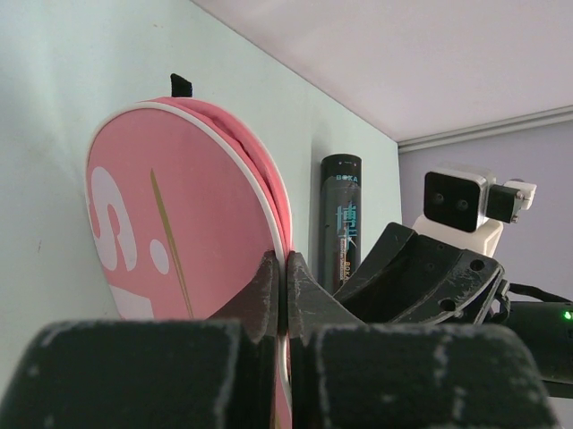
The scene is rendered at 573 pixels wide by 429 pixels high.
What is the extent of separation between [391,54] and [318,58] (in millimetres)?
116

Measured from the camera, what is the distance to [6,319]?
0.775 ft

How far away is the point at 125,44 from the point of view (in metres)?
0.34

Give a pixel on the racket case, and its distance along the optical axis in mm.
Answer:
(179, 241), 192 mm

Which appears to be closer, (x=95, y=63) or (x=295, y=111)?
(x=95, y=63)

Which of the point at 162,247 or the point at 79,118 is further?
the point at 79,118

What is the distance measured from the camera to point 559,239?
0.77m

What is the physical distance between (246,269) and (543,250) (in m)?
0.86

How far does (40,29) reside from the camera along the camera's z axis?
277 mm

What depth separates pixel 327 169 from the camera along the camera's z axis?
577 mm

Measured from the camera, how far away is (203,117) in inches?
6.08

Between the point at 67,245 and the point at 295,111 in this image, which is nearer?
the point at 67,245

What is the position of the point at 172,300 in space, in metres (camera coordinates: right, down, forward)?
(-0.072, 0.052, 0.215)

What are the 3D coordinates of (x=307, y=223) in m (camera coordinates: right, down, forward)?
(0.029, 0.010, 0.561)

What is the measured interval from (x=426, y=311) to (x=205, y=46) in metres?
0.39

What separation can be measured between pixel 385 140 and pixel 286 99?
41.6 cm

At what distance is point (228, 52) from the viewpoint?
0.45m

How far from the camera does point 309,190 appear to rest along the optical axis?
0.57 metres
